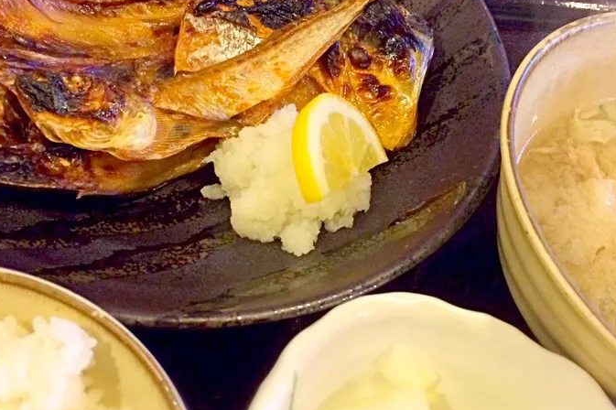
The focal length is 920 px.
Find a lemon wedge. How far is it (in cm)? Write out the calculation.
Location: (332, 145)
Endpoints: (311, 202), (348, 102)
Apparent size = √((348 − 311)² + (202 − 102)²) = 107 px
Real size ≈ 3.8 cm
Distance = focal length × real size ÷ apparent size = 920 × 3.8 ÷ 107 = 32.7 cm
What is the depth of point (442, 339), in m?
0.253
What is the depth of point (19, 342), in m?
0.226
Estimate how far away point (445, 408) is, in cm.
25.3
